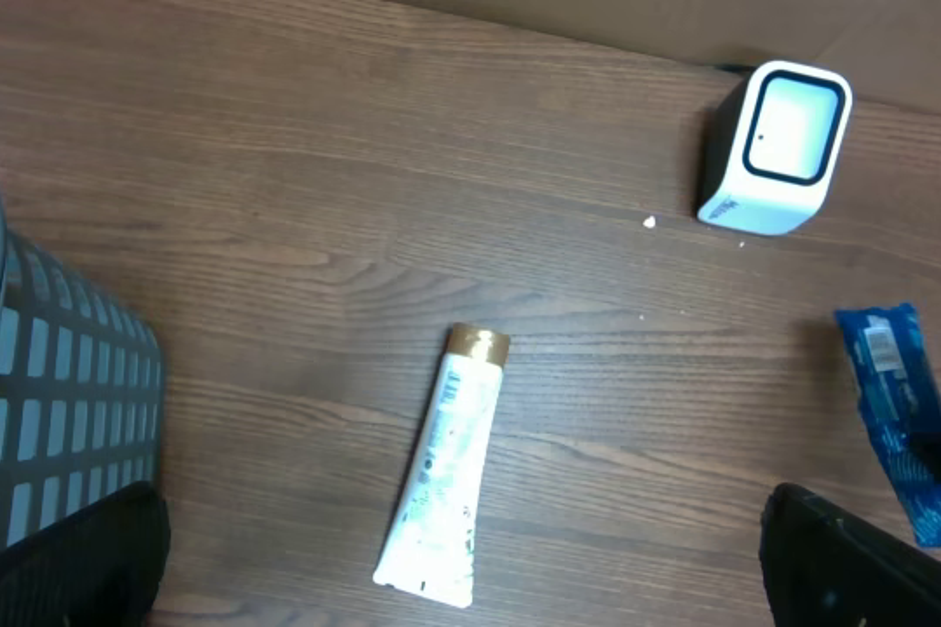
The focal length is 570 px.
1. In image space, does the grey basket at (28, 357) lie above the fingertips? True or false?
True.
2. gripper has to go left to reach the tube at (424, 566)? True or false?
true
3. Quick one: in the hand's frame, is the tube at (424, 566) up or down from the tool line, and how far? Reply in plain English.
The up/down move of the end effector in its own frame that lines it up with the tube at (424, 566) is 0.292 m down.
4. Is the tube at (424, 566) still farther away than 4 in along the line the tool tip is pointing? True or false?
true
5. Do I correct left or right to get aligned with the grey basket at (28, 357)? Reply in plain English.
From the hand's current position, the grey basket at (28, 357) is to the left.
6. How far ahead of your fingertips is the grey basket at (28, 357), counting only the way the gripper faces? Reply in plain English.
Moving straight along its axis, the tool tip reaches the level of the grey basket at (28, 357) after 0.137 m.
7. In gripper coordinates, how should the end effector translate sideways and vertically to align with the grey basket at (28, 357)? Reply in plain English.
To line the gripper up with the grey basket at (28, 357) in its own frame, it should move 0.183 m left and 0.050 m down.
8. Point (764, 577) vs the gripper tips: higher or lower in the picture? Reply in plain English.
Point (764, 577) is lower in the picture.
